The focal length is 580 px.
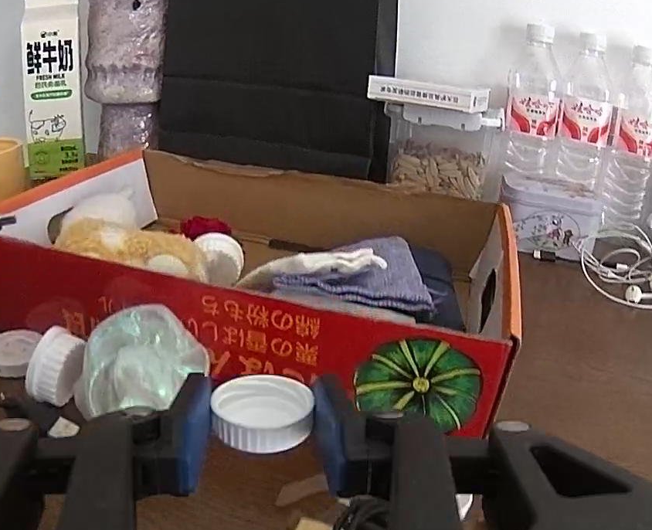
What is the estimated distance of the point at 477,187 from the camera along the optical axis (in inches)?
22.28

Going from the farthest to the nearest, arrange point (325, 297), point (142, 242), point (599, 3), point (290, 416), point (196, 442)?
point (599, 3) > point (142, 242) > point (325, 297) > point (290, 416) > point (196, 442)

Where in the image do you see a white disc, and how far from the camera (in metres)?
[12, 351], 0.297 metres

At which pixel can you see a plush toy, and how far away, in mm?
(123, 242), 348 mm

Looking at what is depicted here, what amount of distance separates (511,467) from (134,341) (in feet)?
0.64

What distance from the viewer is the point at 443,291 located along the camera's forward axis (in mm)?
382

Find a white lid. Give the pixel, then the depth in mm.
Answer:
[53,365], 256 mm

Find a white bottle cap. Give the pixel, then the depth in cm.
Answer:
[262, 415], 13.3 cm

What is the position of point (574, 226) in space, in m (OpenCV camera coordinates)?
(0.248, -0.037, 0.536)

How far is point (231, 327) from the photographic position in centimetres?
27.3

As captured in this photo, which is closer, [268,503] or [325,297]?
[268,503]

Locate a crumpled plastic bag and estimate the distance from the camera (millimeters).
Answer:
[138,366], 235 millimeters

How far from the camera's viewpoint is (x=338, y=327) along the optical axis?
257mm

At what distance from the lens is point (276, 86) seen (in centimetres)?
59.6

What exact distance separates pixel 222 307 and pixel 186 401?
6.19 inches

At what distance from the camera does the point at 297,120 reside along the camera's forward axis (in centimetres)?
60.1

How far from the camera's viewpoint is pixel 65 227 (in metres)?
0.35

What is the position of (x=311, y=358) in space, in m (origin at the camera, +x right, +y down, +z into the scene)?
(-0.006, 0.044, 0.268)

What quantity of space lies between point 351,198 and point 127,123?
1.156ft

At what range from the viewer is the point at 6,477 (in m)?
0.07

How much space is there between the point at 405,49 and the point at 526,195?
0.789ft

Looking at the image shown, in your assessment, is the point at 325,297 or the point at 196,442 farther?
the point at 325,297
